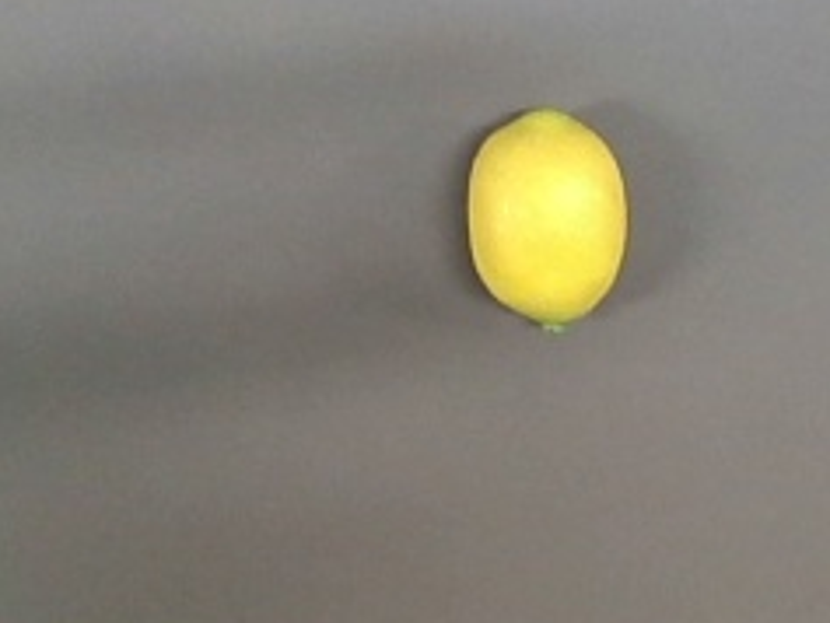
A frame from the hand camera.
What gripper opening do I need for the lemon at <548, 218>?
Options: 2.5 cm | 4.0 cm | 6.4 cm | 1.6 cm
6.4 cm
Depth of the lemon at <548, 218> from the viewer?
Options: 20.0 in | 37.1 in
20.0 in
